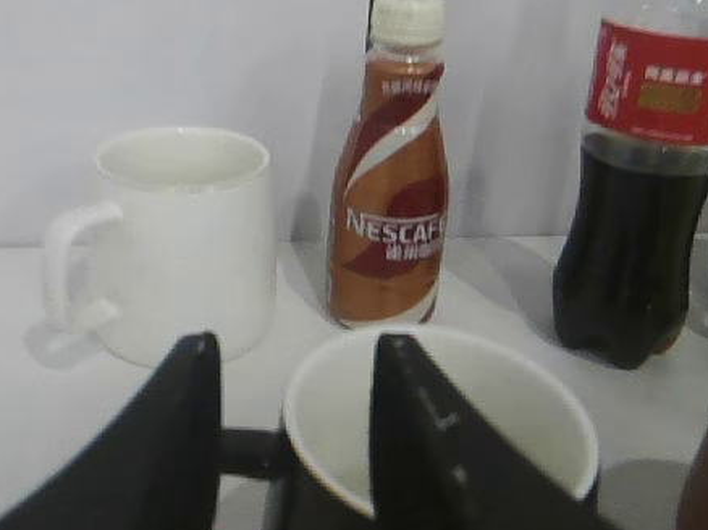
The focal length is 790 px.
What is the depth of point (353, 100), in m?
0.457
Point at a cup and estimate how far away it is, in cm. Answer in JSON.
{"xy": [183, 217], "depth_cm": 33.5}
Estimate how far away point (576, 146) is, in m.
0.486
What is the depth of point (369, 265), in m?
0.374
